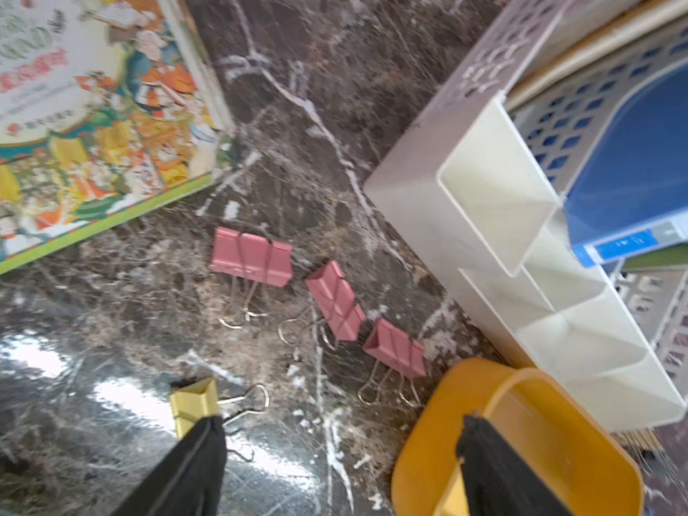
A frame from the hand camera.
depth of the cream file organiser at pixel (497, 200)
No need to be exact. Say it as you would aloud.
twenty-seven centimetres

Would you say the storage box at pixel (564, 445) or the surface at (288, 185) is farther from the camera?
the storage box at pixel (564, 445)

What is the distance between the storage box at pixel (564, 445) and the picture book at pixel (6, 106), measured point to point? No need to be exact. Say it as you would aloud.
fifty-two centimetres

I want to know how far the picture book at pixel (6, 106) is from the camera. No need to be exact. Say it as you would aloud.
eighteen centimetres

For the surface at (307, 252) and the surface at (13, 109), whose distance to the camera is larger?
the surface at (307, 252)

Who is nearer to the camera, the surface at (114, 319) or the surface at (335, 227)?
the surface at (114, 319)

